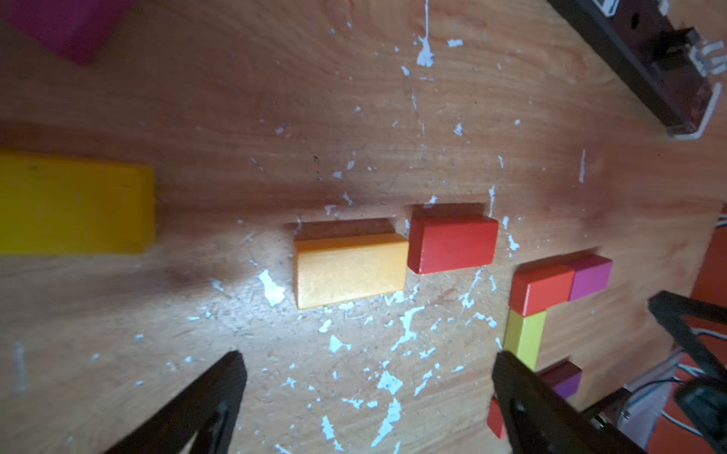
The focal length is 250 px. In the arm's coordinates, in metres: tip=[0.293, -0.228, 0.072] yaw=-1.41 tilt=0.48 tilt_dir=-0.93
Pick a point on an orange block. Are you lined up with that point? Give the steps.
Orange block: at (350, 268)
Where the gripper would land: (335, 308)
Error right in the picture ≈ 0.008 m
Error up in the picture ≈ 0.019 m
Picture right, in the arm's axes = (cos(yaw), sin(yaw)) = (cos(-1.41), sin(-1.41)) = (0.160, -0.987)
Picture up, in the arm's axes = (-sin(yaw), cos(yaw)) = (0.987, 0.160)
Move = error right · picture right + error up · picture up = 0.008 · (0.160, -0.987) + 0.019 · (0.987, 0.160) = (0.020, -0.005) m
New position = tip + move = (0.293, -0.228) + (0.020, -0.005) = (0.313, -0.233) m
Length of the move = √(0.020² + (-0.005)²) = 0.021 m
Lined up (within 0.02 m)? 0.021 ≥ 0.02, so no
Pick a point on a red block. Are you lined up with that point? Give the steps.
Red block: at (453, 244)
Where the gripper would land: (335, 308)
Error right in the picture ≈ 0.074 m
Error up in the picture ≈ 0.020 m
Picture right, in the arm's axes = (cos(yaw), sin(yaw)) = (cos(-1.41), sin(-1.41)) = (0.160, -0.987)
Picture up, in the arm's axes = (-sin(yaw), cos(yaw)) = (0.987, 0.160)
Move = error right · picture right + error up · picture up = 0.074 · (0.160, -0.987) + 0.020 · (0.987, 0.160) = (0.032, -0.070) m
New position = tip + move = (0.293, -0.228) + (0.032, -0.070) = (0.325, -0.298) m
Length of the move = √(0.032² + (-0.070)²) = 0.077 m
Lined up (within 0.02 m)? 0.077 ≥ 0.02, so no
